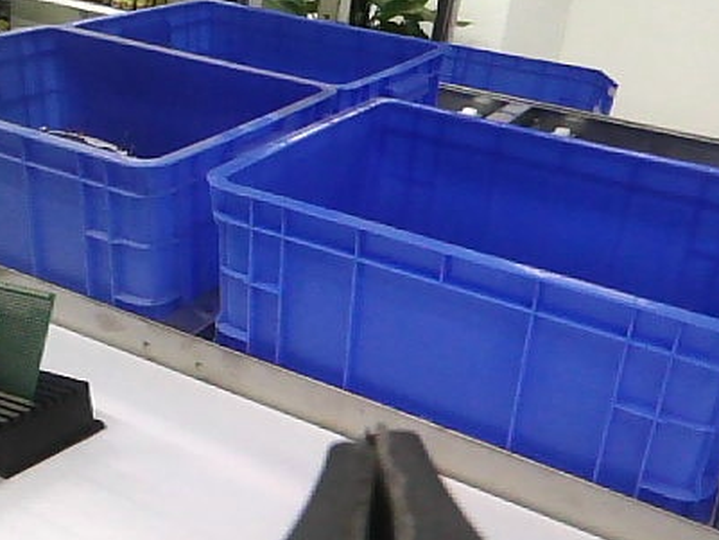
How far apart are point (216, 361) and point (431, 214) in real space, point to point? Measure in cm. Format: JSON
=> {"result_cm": 31.6}
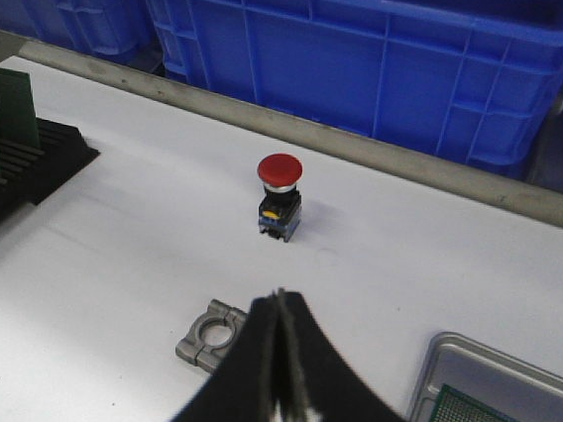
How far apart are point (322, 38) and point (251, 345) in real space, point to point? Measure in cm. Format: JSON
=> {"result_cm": 39.6}
